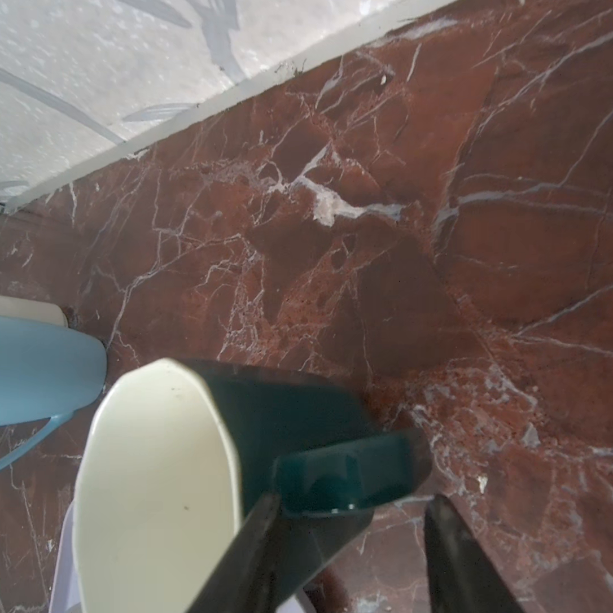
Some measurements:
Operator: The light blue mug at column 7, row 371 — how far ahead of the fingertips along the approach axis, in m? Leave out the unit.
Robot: 0.168
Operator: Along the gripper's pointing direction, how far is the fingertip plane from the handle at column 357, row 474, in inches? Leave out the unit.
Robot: 0.2
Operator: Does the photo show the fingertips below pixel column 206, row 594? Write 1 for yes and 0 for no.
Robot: 0
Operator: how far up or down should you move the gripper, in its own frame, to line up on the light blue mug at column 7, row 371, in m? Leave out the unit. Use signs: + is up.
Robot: -0.087
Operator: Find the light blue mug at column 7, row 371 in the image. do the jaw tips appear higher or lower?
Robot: lower
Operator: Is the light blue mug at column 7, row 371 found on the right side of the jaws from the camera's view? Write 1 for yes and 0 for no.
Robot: 0
